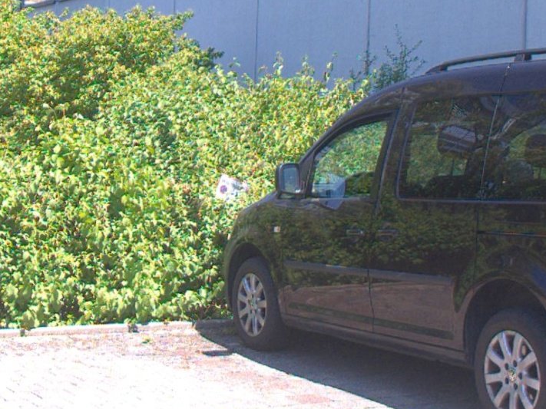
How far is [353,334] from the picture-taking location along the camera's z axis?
7666 millimetres

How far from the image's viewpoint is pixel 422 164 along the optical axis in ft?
23.6

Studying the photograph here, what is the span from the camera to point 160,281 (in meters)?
9.31

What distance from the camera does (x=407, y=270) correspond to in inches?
281

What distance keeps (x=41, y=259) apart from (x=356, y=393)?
8.90ft

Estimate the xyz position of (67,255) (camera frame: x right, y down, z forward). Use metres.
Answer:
(-1.50, 0.36, 9.01)

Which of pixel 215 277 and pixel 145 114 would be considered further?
pixel 145 114

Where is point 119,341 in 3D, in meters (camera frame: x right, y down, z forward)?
(-1.07, 0.91, 8.66)

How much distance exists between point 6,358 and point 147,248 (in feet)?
5.58

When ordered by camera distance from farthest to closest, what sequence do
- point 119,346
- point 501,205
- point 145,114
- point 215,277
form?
point 145,114 > point 215,277 > point 119,346 > point 501,205

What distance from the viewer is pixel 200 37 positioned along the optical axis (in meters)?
20.0

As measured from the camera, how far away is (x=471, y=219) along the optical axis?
6652 mm

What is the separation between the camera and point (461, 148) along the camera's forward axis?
6688mm

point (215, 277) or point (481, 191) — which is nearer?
point (481, 191)

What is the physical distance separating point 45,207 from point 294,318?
6.89 feet

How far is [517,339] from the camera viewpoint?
21.1 feet

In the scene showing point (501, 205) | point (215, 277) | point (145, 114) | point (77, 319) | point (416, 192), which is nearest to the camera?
point (501, 205)

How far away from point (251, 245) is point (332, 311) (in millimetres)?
1253

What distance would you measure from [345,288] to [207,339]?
160 cm

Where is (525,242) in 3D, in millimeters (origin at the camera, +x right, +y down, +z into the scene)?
(1243, 172, 6341)

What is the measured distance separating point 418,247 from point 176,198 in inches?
116

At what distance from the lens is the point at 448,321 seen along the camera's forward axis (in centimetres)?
685
